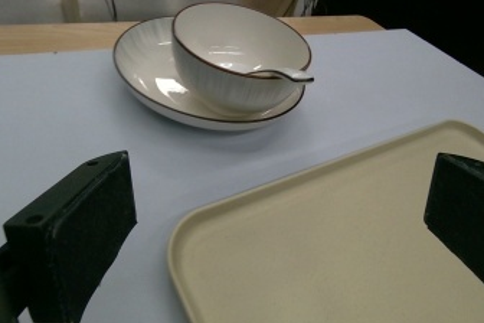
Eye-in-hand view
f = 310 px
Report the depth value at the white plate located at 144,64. 30.1 centimetres.
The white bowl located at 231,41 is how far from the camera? 29.5 centimetres.
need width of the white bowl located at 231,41 10.9 centimetres.
